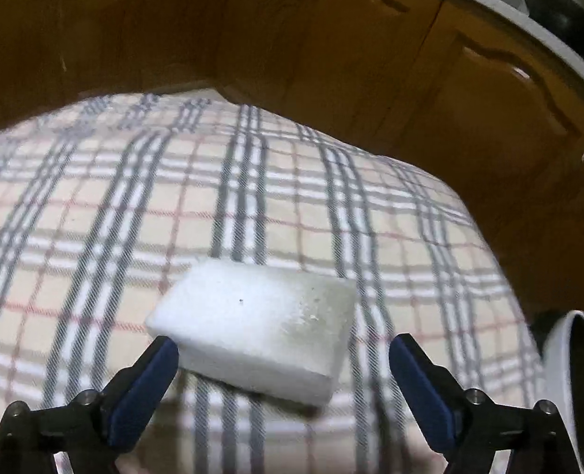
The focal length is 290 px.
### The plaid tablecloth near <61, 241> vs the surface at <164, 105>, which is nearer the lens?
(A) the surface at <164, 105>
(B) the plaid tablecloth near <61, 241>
B

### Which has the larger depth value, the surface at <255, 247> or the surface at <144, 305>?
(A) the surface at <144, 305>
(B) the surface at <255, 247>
B

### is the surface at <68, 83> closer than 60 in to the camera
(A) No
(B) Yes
B

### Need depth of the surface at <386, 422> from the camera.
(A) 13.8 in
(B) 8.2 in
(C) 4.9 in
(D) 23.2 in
C

